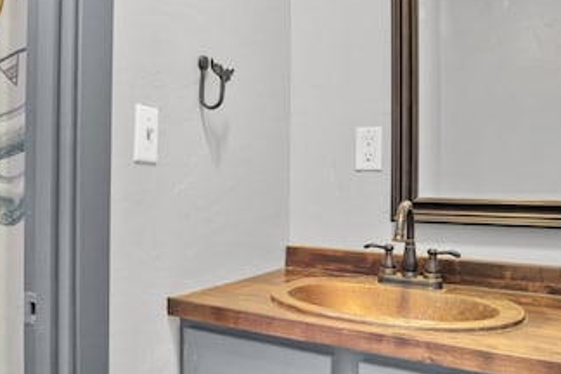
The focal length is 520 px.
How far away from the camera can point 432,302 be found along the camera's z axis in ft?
4.31

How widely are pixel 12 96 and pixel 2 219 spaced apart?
280mm

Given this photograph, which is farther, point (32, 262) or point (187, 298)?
point (187, 298)

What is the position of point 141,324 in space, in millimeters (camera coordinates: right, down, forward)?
(-293, 287, 1055)

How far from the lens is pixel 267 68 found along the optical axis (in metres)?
1.53

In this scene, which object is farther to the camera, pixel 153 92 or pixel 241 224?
pixel 241 224

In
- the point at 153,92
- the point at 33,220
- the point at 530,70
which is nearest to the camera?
the point at 33,220

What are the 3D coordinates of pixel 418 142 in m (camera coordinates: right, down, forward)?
(0.36, -0.12, 1.49)

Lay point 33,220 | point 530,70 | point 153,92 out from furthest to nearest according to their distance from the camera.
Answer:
point 530,70 → point 153,92 → point 33,220

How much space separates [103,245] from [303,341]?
0.43 m

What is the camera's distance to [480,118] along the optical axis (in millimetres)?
1436

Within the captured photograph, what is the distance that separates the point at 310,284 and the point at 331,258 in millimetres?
250

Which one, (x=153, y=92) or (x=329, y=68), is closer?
(x=153, y=92)

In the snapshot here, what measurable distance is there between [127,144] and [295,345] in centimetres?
52

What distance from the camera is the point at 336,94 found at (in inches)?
62.7

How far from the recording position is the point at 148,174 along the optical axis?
1.07 m

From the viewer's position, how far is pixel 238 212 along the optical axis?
1394 millimetres

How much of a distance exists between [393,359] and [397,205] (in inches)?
23.7

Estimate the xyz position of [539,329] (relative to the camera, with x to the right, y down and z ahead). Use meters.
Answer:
(0.46, 0.26, 1.05)

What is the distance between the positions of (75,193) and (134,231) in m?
0.18

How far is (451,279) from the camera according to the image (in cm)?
144

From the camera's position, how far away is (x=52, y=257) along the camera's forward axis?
0.89m

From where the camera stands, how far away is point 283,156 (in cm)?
163
